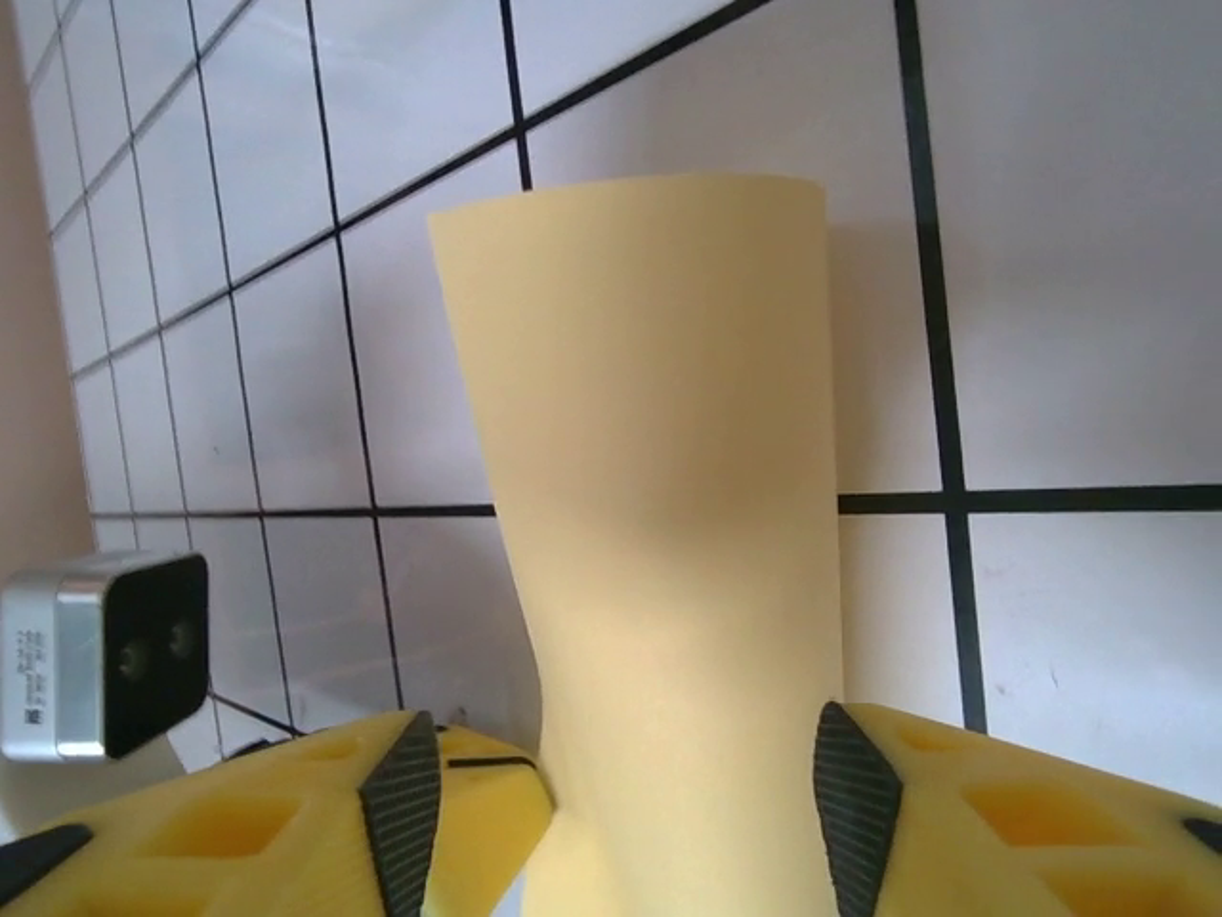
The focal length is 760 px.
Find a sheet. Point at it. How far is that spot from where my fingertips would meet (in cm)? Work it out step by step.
Where the fingertips would meet: at (627, 745), depth ≈ 9.3 cm
Sheet: at (669, 480), depth ≈ 12.9 cm
Forward = object depth − fingertip depth = 12.9 − 9.3 = 3.6 cm
Right of the fingertips ≈ 0.8 cm
Down from the fingertips ≈ -3.2 cm
Distance = √(forward² + right² + down²) = √(3.6² + 0.8² + (-3.2)²) = 4.9 cm
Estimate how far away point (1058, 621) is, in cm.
12.3
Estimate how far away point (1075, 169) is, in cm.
11.4
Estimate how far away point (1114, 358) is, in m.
0.11
